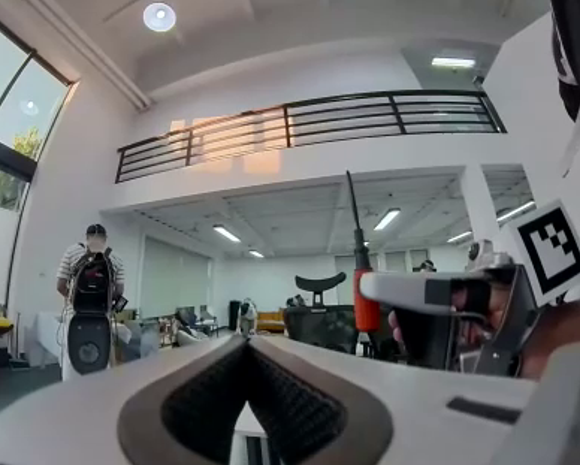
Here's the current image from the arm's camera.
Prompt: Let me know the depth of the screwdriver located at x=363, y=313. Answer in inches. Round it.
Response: 8

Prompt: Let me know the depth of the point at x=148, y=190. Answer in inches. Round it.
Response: 117

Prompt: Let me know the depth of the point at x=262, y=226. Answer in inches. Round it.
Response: 200

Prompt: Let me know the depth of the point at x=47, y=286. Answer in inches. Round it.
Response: 79

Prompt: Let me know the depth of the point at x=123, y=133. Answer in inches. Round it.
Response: 139

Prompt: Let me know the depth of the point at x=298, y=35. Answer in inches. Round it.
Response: 134

